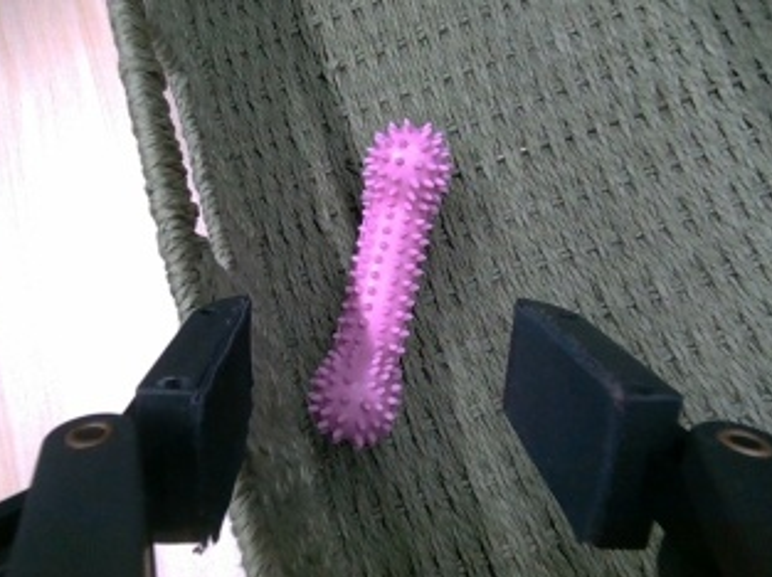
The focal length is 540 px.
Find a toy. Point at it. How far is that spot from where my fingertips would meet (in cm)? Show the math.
Where the fingertips would meet: pixel (369, 326), depth ≈ 11.2 cm
Toy: pixel (381, 324), depth ≈ 18.8 cm
Ahead = object depth − fingertip depth = 18.8 − 11.2 = 7.6 cm
Right of the fingertips ≈ 1.0 cm
Down from the fingertips ≈ 0.4 cm
Total distance = √(ahead² + right² + down²) = √(7.6² + 1.0² + 0.4²) = 7.7 cm
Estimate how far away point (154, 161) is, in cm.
13.3
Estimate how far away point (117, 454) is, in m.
0.063
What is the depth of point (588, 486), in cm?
7.6
